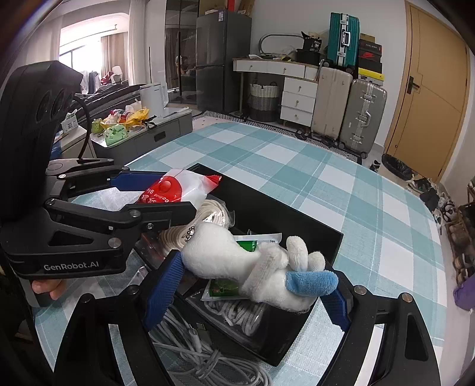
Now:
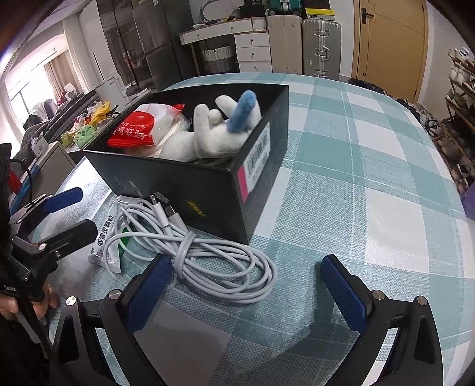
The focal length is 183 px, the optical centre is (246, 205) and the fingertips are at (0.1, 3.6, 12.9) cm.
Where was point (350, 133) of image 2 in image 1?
[374, 257]
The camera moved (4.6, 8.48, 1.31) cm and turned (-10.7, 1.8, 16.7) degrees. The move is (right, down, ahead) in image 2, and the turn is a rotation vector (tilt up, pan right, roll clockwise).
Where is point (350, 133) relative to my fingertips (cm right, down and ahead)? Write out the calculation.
In image 1: (374, 257)
Lens distortion: too large to triangulate
Estimated depth ≈ 21.9 cm
Right of the camera ≈ 15.1 cm
Down from the camera ≈ -10.5 cm
Offset = (right, down, depth) - fingertips = (15.1, -10.5, 21.9) - (0.1, 3.6, 12.9) = (15.0, -14.1, 9.0) cm
If I closed now, would that point be between the fingertips? no
